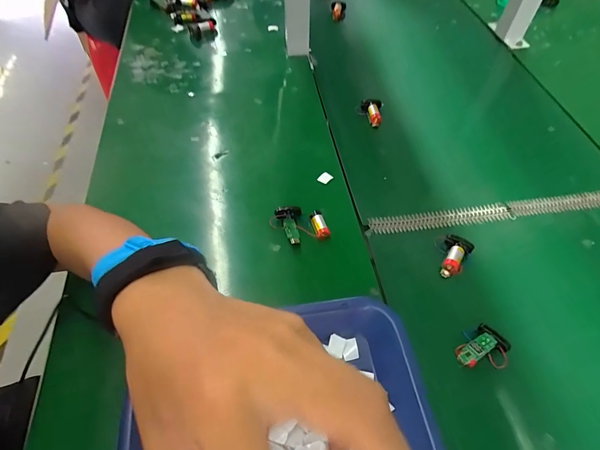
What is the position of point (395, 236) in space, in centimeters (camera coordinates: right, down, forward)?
(12.0, 1.4, 44.0)

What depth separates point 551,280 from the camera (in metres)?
0.424

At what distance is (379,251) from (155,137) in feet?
1.185

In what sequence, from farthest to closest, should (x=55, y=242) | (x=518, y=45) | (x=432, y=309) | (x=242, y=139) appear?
(x=518, y=45) > (x=242, y=139) > (x=432, y=309) > (x=55, y=242)

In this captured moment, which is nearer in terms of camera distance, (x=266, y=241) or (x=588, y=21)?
(x=266, y=241)

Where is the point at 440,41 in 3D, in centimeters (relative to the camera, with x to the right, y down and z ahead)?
(32.4, -42.4, 80.9)

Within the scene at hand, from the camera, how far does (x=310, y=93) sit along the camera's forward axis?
59.5 centimetres

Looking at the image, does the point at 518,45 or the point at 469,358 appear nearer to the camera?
the point at 469,358

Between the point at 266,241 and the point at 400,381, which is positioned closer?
the point at 400,381

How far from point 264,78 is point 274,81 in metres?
0.026

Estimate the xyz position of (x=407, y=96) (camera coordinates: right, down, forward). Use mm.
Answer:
(268, -318, 871)

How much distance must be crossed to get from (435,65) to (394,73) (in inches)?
4.18

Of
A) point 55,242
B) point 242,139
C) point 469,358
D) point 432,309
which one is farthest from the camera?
point 242,139

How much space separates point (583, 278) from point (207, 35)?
743 millimetres

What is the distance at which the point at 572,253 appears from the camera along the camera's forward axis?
43.5cm

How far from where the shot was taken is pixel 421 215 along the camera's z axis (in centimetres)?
46.2

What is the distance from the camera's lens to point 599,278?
419 millimetres

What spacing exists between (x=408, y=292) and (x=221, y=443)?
1.130 ft

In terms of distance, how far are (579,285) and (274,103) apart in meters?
0.495

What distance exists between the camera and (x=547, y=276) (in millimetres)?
425

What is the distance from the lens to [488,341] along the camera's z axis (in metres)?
0.348

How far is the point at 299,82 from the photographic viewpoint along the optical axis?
61.9cm

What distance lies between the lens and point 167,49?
64.5 cm
